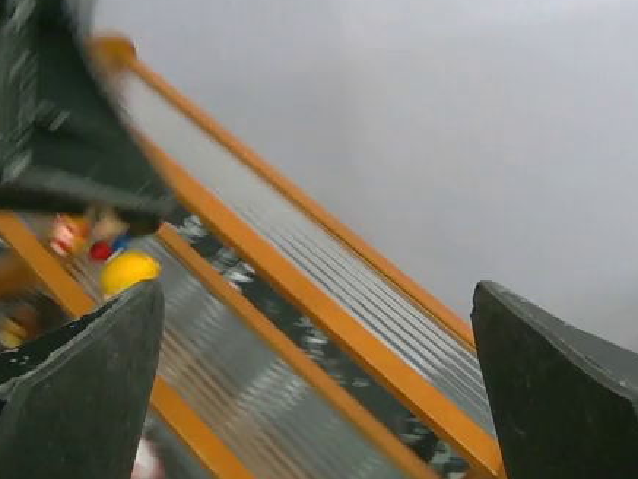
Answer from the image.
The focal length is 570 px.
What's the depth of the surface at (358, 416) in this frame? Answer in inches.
19.1 inches or so.
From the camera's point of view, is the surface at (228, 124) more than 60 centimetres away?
yes
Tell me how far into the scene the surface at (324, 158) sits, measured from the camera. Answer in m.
Roughly 0.805 metres from the viewpoint.
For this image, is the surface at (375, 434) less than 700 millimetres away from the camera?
yes
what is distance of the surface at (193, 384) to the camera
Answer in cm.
Roughly 62.3 centimetres from the viewpoint.
